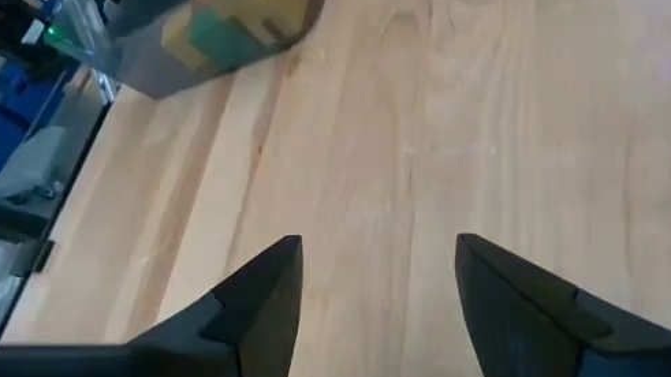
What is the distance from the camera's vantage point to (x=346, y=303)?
16.5 cm

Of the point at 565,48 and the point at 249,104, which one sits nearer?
the point at 565,48

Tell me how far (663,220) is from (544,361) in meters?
0.077

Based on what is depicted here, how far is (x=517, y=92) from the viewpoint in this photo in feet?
0.534

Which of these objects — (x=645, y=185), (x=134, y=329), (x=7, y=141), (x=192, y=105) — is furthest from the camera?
(x=7, y=141)

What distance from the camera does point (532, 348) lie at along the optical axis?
72mm

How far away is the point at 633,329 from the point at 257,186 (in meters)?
0.187

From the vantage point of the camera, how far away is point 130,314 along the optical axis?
24.2 centimetres

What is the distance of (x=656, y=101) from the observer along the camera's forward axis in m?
0.132

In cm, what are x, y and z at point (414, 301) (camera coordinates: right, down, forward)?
(2.7, 3.8, 15.0)

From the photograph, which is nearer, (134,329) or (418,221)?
(418,221)

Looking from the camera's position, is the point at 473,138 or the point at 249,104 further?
the point at 249,104

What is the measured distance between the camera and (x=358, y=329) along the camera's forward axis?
0.157 meters

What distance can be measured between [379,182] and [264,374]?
11.7cm

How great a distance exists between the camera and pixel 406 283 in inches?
6.10

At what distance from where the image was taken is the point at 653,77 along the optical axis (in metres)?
0.136

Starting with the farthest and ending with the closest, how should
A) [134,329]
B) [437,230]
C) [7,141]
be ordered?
[7,141] → [134,329] → [437,230]

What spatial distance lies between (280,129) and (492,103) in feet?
0.375

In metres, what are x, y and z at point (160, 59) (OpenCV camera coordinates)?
(-0.124, -0.091, 0.310)

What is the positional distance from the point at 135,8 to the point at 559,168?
1.220 feet

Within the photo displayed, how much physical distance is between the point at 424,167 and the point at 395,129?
2.6cm

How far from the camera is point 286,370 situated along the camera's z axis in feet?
0.295

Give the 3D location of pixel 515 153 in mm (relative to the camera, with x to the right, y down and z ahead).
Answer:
(62, -12, 152)
